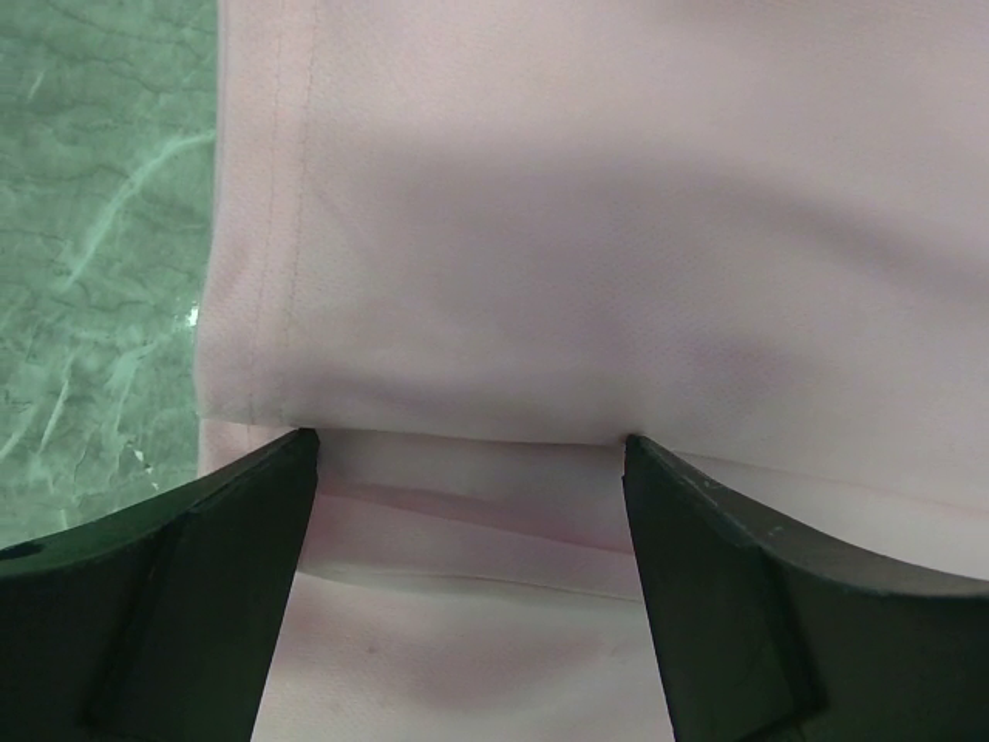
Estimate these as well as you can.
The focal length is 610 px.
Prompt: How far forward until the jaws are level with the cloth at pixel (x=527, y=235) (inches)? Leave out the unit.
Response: 1.2

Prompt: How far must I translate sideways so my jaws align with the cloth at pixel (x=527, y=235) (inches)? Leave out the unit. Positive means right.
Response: 0.5

